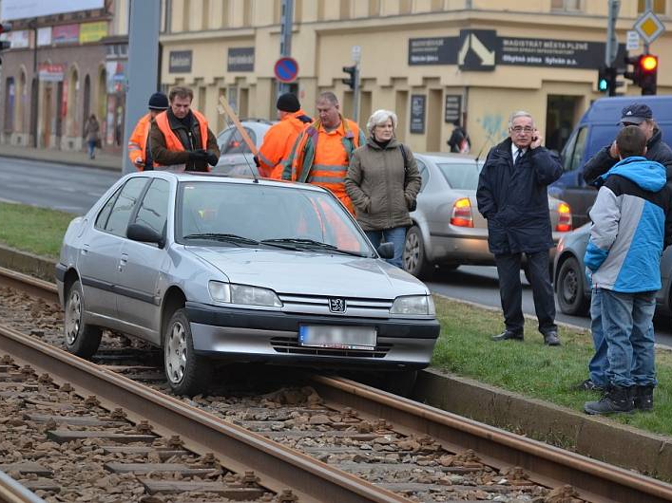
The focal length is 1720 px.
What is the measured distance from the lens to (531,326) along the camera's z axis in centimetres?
1433

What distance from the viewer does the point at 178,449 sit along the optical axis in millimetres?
8674

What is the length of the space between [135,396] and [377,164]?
4.23m

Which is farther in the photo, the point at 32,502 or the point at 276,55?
the point at 276,55

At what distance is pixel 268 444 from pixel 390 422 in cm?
169

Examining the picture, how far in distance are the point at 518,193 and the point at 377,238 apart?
66.6 inches

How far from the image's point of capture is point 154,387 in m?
10.9

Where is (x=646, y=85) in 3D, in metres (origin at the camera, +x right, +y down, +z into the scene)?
(5.47, -2.92, 30.30)

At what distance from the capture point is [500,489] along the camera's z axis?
808 centimetres

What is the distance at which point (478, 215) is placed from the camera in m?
19.7

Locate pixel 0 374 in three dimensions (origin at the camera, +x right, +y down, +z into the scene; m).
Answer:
(-2.15, 0.79, 11.02)

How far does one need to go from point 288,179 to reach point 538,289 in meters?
2.51

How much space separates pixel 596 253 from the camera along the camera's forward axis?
946cm

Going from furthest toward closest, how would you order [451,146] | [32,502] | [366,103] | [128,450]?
[366,103], [451,146], [128,450], [32,502]

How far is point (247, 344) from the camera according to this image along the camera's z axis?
33.3 ft

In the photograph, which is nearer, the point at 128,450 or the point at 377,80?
the point at 128,450

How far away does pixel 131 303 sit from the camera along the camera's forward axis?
11.3m

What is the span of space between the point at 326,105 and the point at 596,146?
1122 centimetres

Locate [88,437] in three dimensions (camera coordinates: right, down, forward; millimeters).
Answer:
(-1265, 951, 8816)

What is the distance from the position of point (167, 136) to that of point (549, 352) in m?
4.69

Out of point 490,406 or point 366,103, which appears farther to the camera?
point 366,103

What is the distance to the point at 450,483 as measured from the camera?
8.15 meters

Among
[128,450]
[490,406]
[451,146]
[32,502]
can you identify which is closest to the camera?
[32,502]
